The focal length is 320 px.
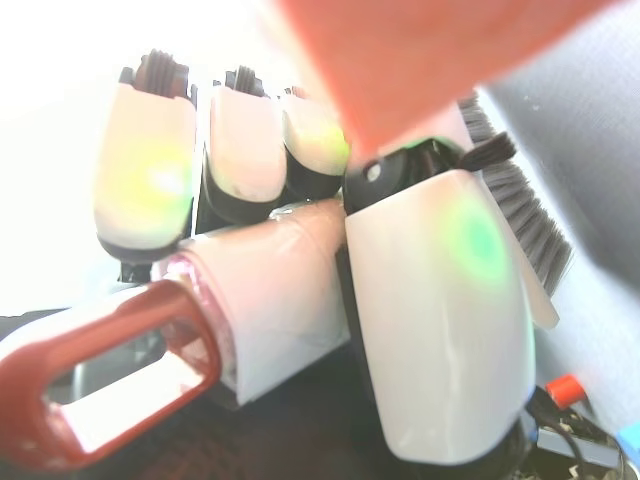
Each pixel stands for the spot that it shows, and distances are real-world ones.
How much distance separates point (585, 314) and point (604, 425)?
18.6cm

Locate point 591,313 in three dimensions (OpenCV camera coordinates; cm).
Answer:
(19.9, 4.1, 22.5)

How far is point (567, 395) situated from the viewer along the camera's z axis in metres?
0.335

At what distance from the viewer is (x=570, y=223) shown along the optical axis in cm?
19.1

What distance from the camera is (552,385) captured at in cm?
35.5

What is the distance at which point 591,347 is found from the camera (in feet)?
0.832

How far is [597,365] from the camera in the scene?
0.855ft

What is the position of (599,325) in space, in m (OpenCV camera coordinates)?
(0.204, 0.050, 0.223)

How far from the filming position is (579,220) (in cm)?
18.2

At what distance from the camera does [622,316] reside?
0.190 meters

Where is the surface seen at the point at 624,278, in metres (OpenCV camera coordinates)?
(0.171, 0.012, 0.170)

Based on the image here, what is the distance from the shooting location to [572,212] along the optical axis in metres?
0.183

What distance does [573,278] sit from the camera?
0.222 m
